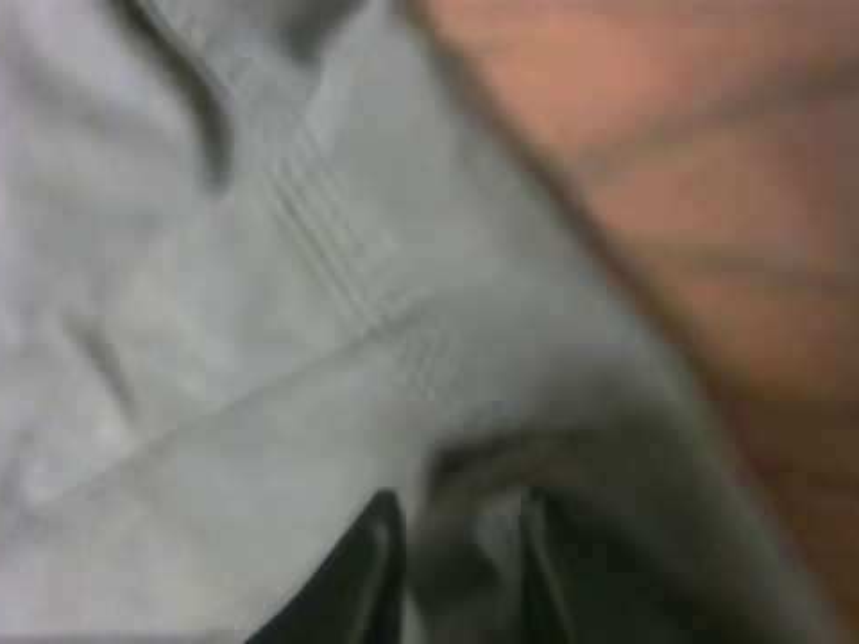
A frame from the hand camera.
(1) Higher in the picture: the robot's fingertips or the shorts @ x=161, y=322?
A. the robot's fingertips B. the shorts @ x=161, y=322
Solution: B
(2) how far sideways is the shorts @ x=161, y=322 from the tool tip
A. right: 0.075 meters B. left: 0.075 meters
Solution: B
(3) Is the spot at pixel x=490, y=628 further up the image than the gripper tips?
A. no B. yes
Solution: A
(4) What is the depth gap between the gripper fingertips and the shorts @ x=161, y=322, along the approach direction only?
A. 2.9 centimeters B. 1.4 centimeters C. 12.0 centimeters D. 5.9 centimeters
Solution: D
